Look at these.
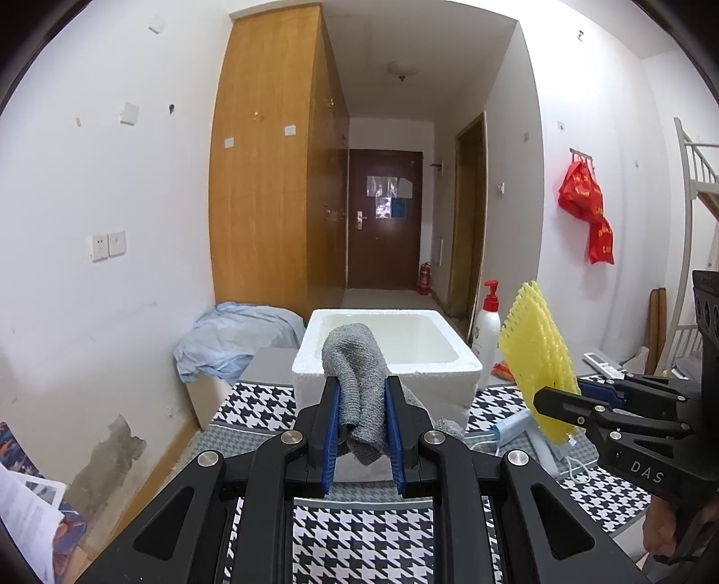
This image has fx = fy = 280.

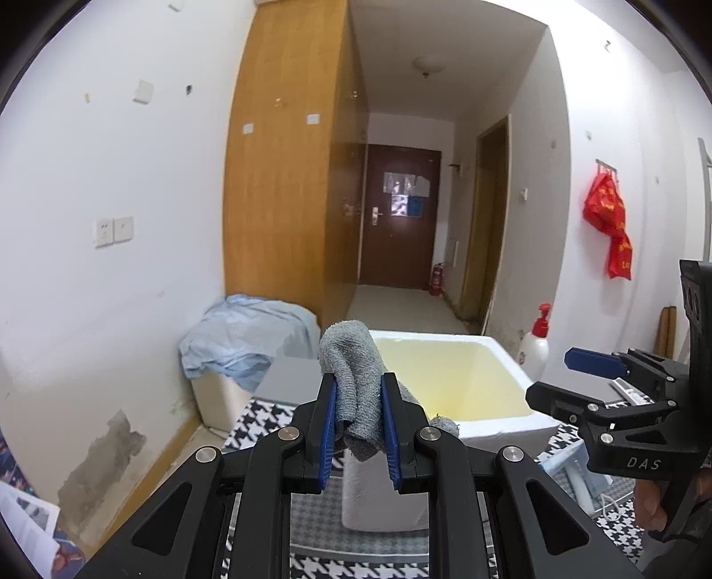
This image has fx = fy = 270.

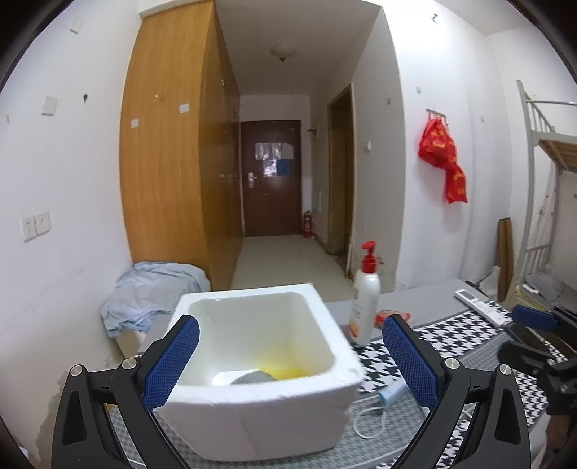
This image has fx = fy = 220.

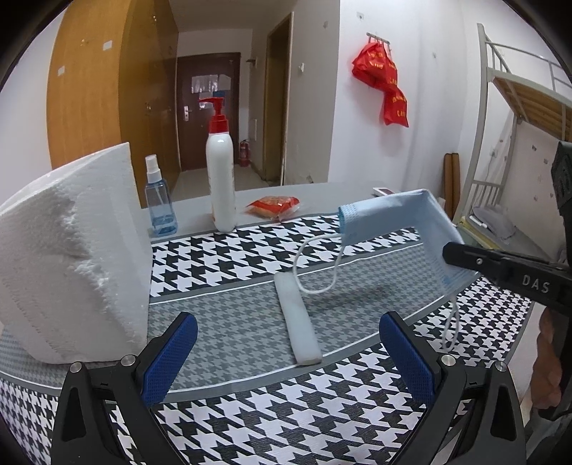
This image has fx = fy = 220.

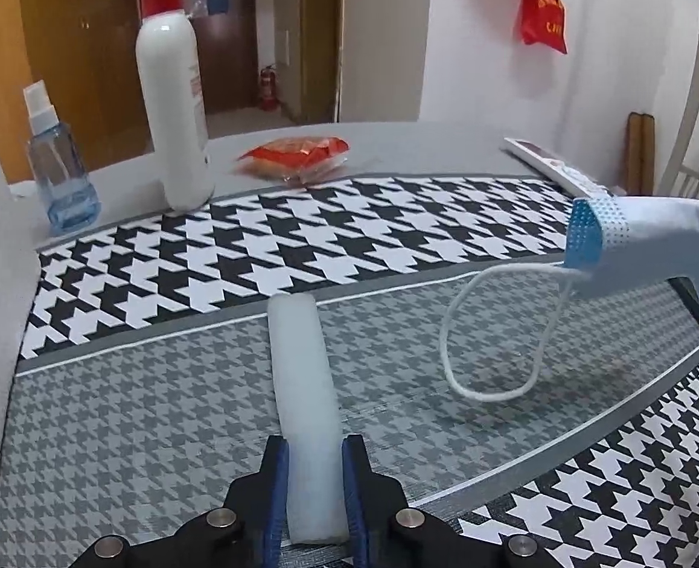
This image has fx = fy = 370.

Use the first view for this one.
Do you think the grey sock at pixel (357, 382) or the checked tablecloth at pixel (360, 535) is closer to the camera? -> The grey sock
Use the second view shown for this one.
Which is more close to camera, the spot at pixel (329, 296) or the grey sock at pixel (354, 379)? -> The grey sock at pixel (354, 379)
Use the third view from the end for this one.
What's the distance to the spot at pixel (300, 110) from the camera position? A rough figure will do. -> 3.3 metres
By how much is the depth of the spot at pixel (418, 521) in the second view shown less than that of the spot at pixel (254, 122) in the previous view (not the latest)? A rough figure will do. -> 2.6 metres
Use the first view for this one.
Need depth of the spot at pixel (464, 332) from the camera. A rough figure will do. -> 2.5 metres
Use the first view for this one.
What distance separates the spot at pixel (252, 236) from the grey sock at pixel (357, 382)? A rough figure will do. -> 1.5 metres
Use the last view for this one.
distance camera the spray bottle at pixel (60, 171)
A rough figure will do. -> 0.2 metres
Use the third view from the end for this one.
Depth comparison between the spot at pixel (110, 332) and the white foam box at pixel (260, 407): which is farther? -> The spot at pixel (110, 332)
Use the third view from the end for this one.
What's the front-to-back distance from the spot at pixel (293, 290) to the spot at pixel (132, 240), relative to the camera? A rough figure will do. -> 0.9 metres
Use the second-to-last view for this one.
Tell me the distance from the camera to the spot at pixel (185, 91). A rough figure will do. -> 2.6 metres
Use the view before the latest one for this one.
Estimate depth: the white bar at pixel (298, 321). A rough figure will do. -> 0.2 metres
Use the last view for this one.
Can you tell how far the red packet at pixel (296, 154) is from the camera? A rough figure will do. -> 0.3 metres
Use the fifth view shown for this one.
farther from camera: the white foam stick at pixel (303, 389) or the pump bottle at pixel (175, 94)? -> The pump bottle
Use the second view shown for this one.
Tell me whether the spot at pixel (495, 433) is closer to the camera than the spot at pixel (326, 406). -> Nope
